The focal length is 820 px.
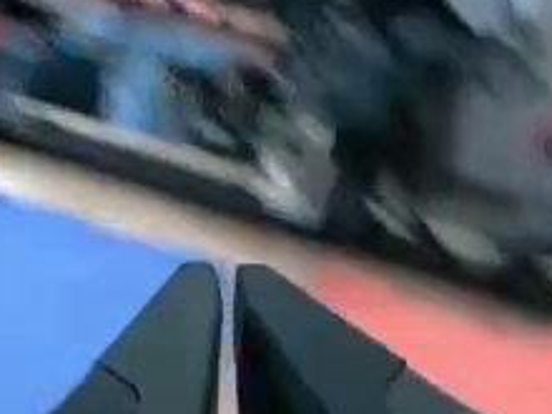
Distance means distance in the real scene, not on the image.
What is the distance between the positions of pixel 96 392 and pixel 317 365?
21 mm

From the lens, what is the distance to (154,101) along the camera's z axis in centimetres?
248.6

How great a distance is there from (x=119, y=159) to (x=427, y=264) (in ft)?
1.028

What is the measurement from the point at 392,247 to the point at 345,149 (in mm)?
101

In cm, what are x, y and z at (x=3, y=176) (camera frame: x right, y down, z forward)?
(-24.2, -2.6, 69.6)

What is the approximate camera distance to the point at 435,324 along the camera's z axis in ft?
2.179

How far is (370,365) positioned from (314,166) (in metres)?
0.715

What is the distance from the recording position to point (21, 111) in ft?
2.773

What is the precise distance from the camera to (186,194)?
2.594ft

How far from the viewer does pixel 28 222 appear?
0.620 meters

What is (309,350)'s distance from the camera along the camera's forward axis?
8.2 centimetres

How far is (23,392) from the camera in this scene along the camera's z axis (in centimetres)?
41.0

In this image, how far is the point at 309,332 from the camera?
8.6 cm

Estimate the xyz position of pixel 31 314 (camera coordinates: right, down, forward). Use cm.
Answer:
(-15.1, 6.7, 48.7)

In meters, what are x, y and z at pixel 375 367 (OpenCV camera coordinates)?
(0.009, 0.015, 0.078)

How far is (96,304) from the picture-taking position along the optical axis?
0.523 m
